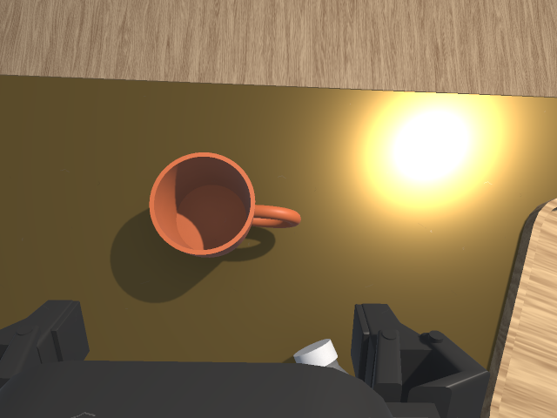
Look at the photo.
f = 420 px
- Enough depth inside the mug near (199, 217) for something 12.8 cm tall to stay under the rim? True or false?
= False
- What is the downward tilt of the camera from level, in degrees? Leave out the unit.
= 78
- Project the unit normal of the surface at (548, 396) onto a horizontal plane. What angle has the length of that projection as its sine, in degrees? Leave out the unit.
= 0
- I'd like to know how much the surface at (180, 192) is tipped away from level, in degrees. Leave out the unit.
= 84
